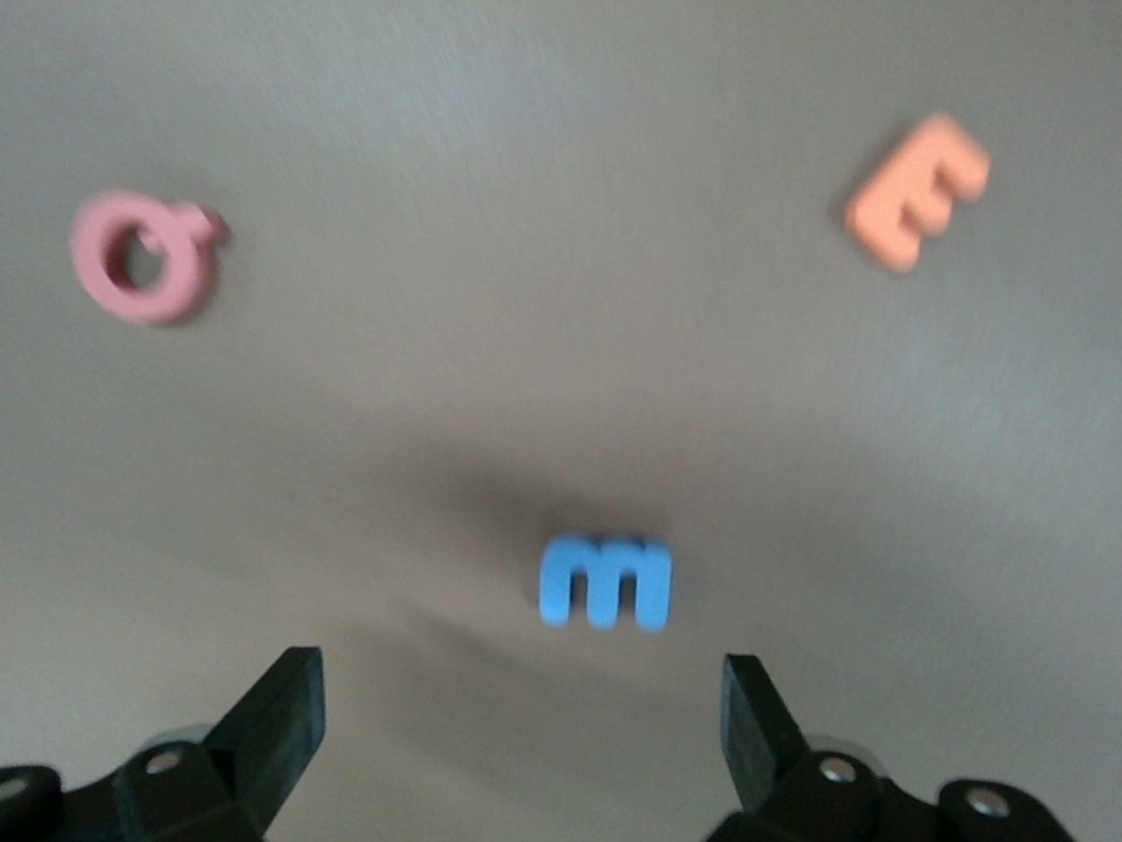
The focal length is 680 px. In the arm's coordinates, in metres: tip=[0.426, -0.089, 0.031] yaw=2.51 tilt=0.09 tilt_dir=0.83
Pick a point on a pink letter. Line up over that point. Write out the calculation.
Pink letter: pixel (142, 258)
Where the gripper would land: (533, 612)
Error right in the image ≈ -0.103 m
Error up in the image ≈ 0.105 m
Image right, in the arm's axes = (cos(yaw), sin(yaw)) = (cos(2.51), sin(2.51)) = (-0.807, 0.590)
Image up, in the arm's axes = (-sin(yaw), cos(yaw)) = (-0.590, -0.807)
Move = error right × image right + error up × image up = -0.103 × (-0.807, 0.590) + 0.105 × (-0.590, -0.807) = (0.021, -0.146) m
New position = tip + move = (0.426, -0.089) + (0.021, -0.146) = (0.447, -0.235) m
Distance to move = √(0.021² + (-0.146)²) = 0.148 m
Lined up before moving (within 0.02 m)? 0.148 ≥ 0.02, so no
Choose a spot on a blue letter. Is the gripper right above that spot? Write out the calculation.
Blue letter: pixel (605, 581)
Where the gripper would land: (533, 612)
Error right in the image ≈ 0.021 m
Error up in the image ≈ 0.013 m
Image right, in the arm's axes = (cos(yaw), sin(yaw)) = (cos(2.51), sin(2.51)) = (-0.807, 0.590)
Image up, in the arm's axes = (-sin(yaw), cos(yaw)) = (-0.590, -0.807)
Move = error right × image right + error up × image up = 0.021 × (-0.807, 0.590) + 0.013 × (-0.590, -0.807) = (-0.025, 0.002) m
New position = tip + move = (0.426, -0.089) + (-0.025, 0.002) = (0.401, -0.087) m
Distance to move = √((-0.025)² + 0.002²) = 0.025 m
Lined up (within 0.02 m)? 0.025 ≥ 0.02, so no
